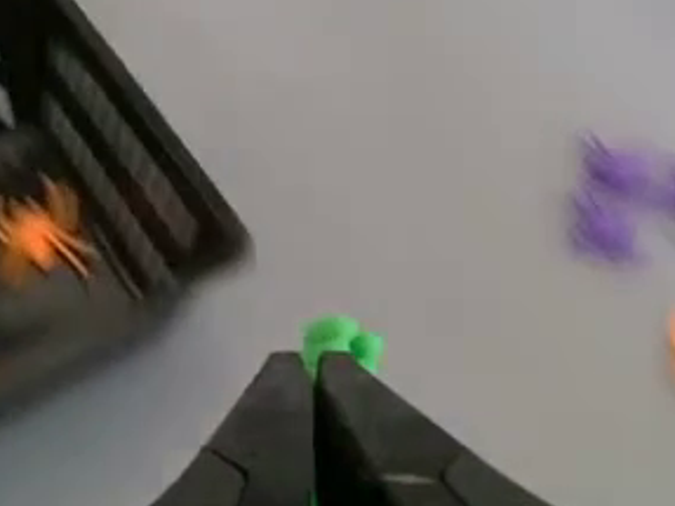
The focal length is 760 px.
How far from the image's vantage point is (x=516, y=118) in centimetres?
28.3

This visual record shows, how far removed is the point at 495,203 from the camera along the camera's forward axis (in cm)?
26.0

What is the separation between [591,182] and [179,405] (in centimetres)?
16.1

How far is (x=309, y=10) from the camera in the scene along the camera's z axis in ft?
0.956

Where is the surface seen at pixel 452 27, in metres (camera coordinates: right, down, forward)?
(0.043, -0.086, 0.302)

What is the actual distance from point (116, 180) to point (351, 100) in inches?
3.94

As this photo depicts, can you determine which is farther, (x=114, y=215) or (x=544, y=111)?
(x=544, y=111)

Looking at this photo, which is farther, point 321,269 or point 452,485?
point 321,269

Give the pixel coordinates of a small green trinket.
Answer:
[337, 344]

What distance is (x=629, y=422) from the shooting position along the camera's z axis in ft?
0.749

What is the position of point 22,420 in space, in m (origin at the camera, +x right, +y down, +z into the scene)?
(-0.082, 0.043, 0.188)

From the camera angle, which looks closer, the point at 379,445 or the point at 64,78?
the point at 379,445

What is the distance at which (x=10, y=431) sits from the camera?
18.6 centimetres

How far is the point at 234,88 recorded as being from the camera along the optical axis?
0.864ft

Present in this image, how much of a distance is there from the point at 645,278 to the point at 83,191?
179mm

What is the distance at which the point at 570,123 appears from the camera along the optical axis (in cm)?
28.7

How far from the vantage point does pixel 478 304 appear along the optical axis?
9.38 inches
